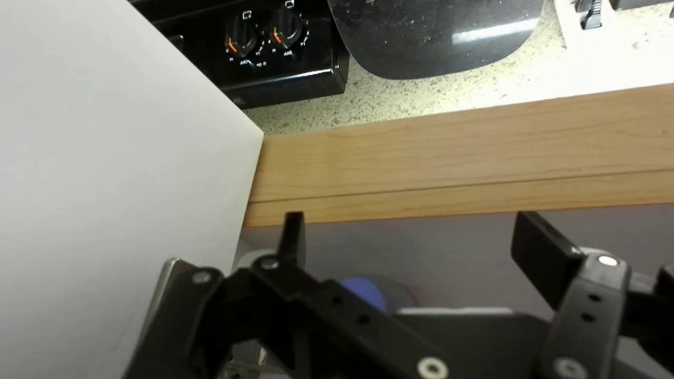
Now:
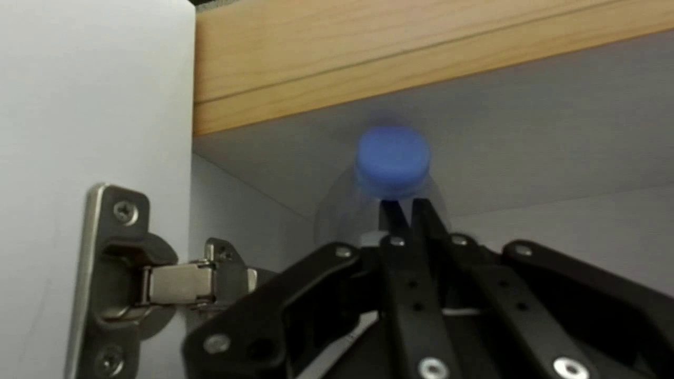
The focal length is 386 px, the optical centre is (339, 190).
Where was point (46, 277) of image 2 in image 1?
[127, 318]
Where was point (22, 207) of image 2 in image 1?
[125, 269]
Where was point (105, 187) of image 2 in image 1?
[176, 260]
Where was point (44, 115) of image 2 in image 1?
[151, 210]
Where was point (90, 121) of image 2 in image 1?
[177, 214]
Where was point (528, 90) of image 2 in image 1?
[504, 231]
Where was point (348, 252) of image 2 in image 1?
on the gripper
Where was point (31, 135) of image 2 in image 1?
[141, 223]
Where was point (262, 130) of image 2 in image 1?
hidden
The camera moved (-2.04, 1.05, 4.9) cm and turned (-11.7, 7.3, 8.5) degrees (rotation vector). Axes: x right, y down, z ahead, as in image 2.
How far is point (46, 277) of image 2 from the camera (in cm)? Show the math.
In image 1: (127, 318)
Lens distortion: small
With the camera's turn undone = (127, 318) rotated by (11.7, -7.3, -8.5) degrees = (89, 275)
Disparity in x = 89 − 46 = 43 px
Pixels from centre = 89 − 339 = -250 px
Depth = (focal length × move right − pixels from centre × move ahead) ÷ disparity = (386 × (-2.04) − (-250) × 4.9) ÷ 43 = (-787.44 − (-1225)) ÷ 43 = 437.56 ÷ 43 = 10.2 cm
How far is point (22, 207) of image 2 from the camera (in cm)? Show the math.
In image 1: (125, 269)
Lens distortion: small
With the camera's turn undone = (125, 269) rotated by (11.7, -7.3, -8.5) degrees = (73, 228)
Disparity in x = 73 − 22 = 51 px
Pixels from centre = 73 − 339 = -266 px
Depth = (focal length × move right − pixels from centre × move ahead) ÷ disparity = (386 × (-2.04) − (-266) × 4.9) ÷ 51 = (-787.44 − (-1303.4)) ÷ 51 = 515.96 ÷ 51 = 10.1 cm
